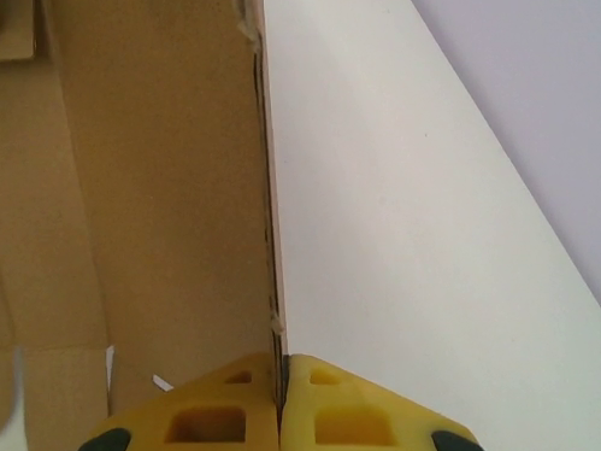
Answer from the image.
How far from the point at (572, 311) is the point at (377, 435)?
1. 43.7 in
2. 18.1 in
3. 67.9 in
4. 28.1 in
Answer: 2. 18.1 in
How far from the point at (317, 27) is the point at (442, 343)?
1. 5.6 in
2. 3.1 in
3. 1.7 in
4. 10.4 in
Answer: 4. 10.4 in
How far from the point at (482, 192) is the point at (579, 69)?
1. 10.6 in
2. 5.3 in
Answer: 2. 5.3 in
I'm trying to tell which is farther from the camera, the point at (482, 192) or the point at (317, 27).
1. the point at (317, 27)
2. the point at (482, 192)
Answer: 2. the point at (482, 192)
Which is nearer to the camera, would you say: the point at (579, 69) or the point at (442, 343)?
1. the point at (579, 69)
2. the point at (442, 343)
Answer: 2. the point at (442, 343)
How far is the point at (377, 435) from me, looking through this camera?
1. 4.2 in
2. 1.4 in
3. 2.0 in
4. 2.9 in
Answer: 4. 2.9 in
